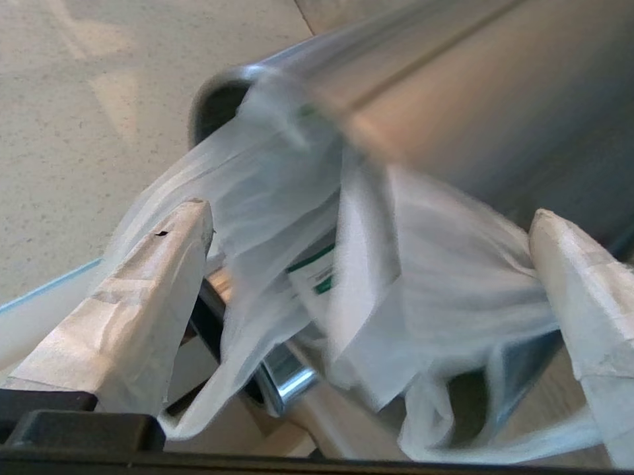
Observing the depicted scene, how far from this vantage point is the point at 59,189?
42.3 centimetres

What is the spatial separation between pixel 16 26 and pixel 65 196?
0.578 feet

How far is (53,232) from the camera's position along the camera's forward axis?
1.358ft

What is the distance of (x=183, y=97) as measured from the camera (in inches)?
19.52

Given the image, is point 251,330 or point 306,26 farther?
point 306,26

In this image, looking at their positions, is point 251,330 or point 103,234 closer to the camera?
point 251,330

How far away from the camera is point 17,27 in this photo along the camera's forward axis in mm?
431

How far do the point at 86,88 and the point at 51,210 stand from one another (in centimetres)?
13.3

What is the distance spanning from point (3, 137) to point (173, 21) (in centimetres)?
22.5

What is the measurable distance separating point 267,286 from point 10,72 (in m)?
0.367

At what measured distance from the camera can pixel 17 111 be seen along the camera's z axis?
0.419 metres

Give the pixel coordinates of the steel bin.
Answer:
(500, 132)

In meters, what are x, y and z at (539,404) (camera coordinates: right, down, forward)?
(0.318, 0.240, 0.598)

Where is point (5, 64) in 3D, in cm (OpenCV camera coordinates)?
(-30.0, -16.7, 42.1)

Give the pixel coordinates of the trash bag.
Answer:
(329,291)

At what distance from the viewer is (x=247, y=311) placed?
0.258 metres

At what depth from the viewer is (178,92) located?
1.621 ft

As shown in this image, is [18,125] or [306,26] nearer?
[18,125]

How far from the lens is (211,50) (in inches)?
20.55
